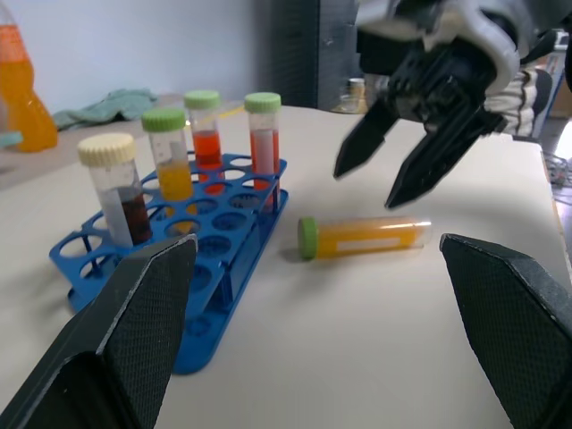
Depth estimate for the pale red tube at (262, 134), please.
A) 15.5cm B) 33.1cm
B) 33.1cm

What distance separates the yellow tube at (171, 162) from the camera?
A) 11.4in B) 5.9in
A) 11.4in

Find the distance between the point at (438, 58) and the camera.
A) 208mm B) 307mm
A) 208mm

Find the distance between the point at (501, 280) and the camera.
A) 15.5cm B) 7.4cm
B) 7.4cm

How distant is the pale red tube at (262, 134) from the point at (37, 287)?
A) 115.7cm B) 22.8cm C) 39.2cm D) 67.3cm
B) 22.8cm

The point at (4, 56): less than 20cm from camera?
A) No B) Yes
A) No

